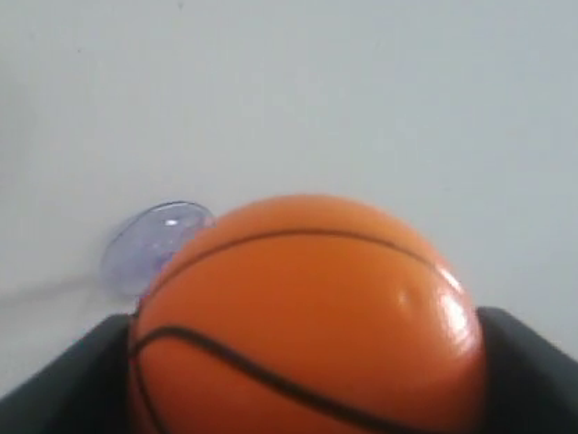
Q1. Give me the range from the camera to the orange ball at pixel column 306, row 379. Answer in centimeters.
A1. about 9.5 cm

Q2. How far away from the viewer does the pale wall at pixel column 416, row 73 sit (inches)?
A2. about 8.8 in

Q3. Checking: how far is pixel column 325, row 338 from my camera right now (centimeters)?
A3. about 9.6 cm

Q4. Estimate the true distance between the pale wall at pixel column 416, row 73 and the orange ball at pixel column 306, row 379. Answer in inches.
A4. about 6.0 in

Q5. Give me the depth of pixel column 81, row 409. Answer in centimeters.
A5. about 9.0 cm

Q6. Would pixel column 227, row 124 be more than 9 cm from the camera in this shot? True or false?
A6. true

